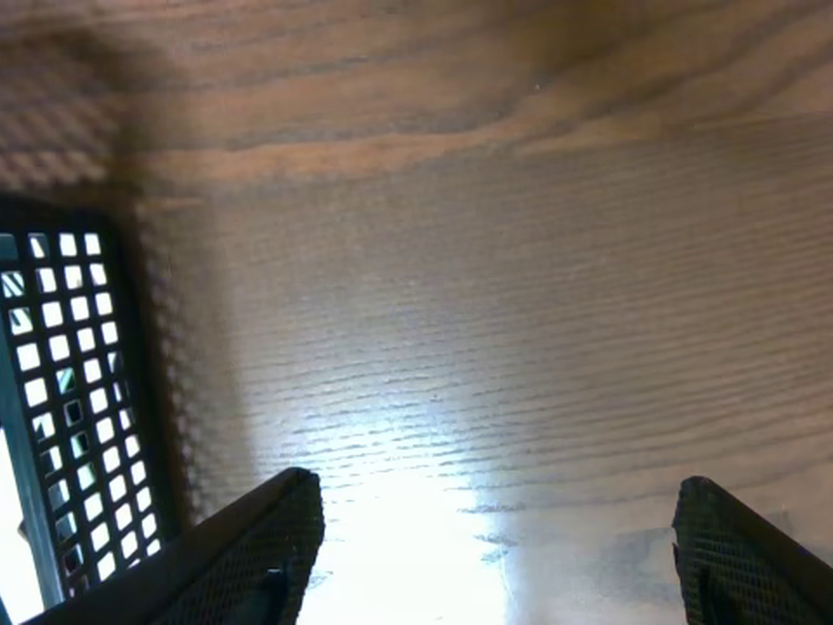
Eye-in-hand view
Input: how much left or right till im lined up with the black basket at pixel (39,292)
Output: Approximately 15.8cm to the left.
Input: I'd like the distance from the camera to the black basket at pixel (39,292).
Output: 19.3cm or so.
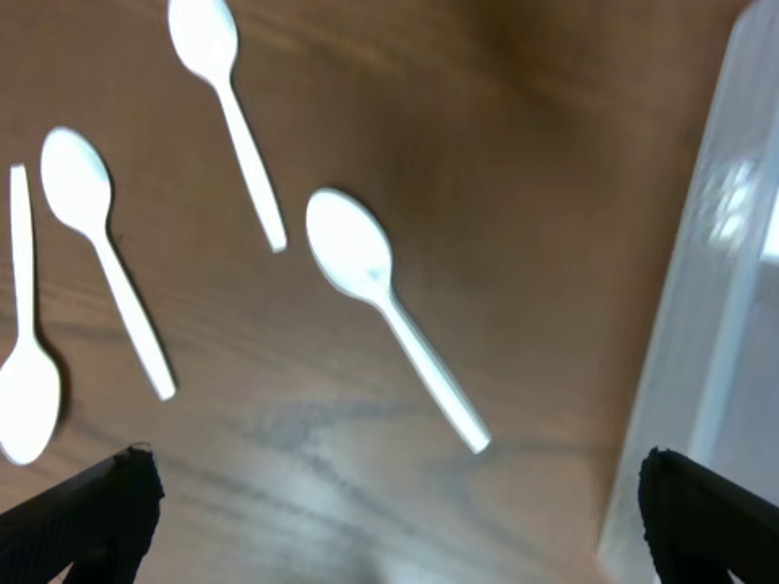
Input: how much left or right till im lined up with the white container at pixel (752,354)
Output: Approximately 20.1cm to the right.
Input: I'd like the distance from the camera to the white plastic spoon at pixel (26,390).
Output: 29.4cm or so.
